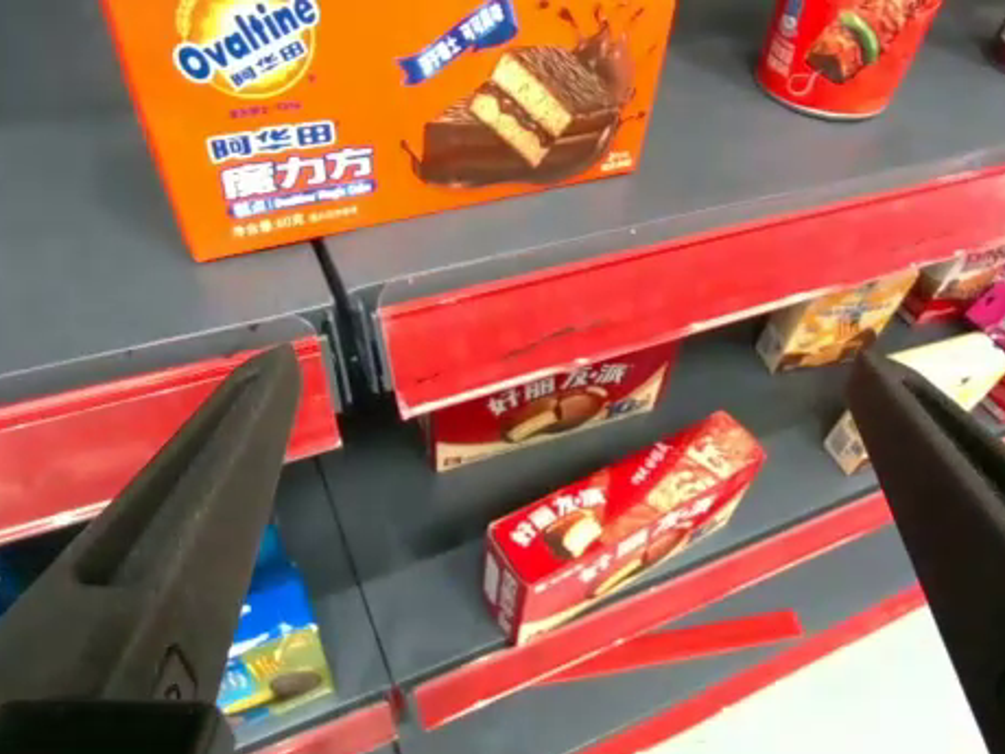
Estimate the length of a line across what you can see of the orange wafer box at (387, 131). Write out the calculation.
Actual size ~ 17.5 cm
Edge pixels: (145, 131), (645, 131)
Apparent size = 645 - 145 = 500 px
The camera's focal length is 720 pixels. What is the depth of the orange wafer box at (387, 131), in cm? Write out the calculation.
Distance from the camera = focal length * actual size / apparent size = 720 * 17.5 / 500 = 25.2 cm
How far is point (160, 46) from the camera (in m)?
0.19
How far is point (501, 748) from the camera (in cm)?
79.4
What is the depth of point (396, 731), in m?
0.60
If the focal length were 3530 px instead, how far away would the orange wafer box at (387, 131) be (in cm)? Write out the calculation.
Distance from the camera = focal length * actual size / apparent size = 3530 * 17.5 / 500 = 123.5 cm
